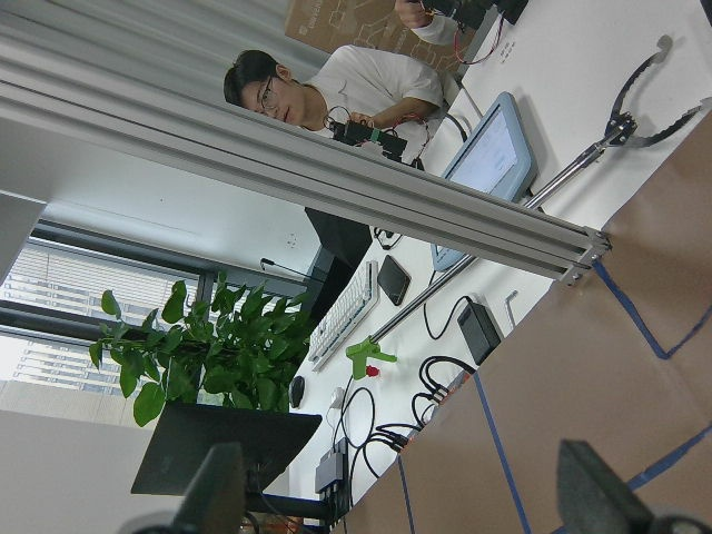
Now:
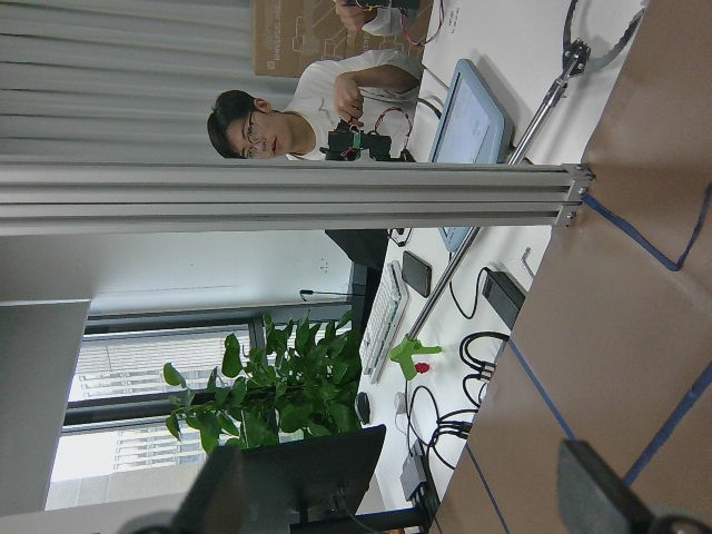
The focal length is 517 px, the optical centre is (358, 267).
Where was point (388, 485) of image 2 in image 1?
[300, 473]
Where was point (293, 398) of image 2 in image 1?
[224, 361]
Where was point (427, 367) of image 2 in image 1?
[376, 372]
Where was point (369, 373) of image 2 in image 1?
[314, 360]
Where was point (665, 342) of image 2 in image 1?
[633, 421]
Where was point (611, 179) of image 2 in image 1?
[626, 255]
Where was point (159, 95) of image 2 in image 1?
[181, 21]
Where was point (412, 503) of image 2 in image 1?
[320, 496]
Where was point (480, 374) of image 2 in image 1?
[432, 395]
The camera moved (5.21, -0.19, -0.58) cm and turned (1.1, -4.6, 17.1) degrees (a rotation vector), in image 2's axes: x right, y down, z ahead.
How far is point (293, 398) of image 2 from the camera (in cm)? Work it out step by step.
Match in image 1: (224, 361)
Lens distortion: small
Without the rotation = (224, 361) rotated by (-1.1, 4.6, -17.1) degrees = (301, 398)
Shift in x = 301 - 293 = 8 px, too small to triangulate
Estimated depth ≈ 305.0 cm
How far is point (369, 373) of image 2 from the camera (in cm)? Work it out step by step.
Match in image 1: (314, 360)
Lens distortion: small
Without the rotation = (314, 360) rotated by (-1.1, 4.6, -17.1) degrees = (386, 373)
Shift in x = 386 - 369 = 17 px
Pixels from centre = 386 - 358 = 28 px
Depth = (focal length · move right - pixels from centre · move ahead) / shift = (517 · 5.21 - 28 · (-0.58)) / 17 = (2693.57 - (-16.24)) / 17 = 2709.81 / 17 = 159.4 cm
